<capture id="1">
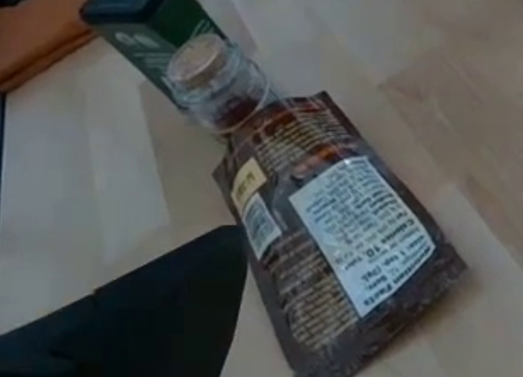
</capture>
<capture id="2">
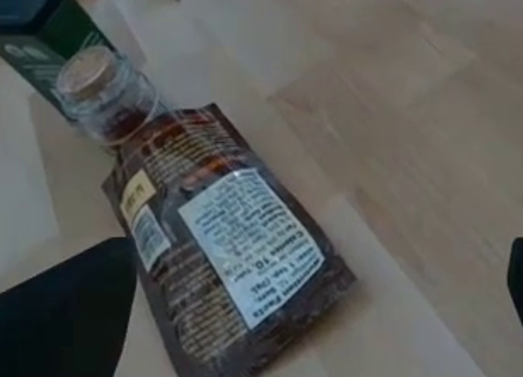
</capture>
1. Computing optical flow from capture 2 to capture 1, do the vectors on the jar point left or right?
right
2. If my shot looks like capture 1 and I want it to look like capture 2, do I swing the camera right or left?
right
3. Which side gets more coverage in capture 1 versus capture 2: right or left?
left
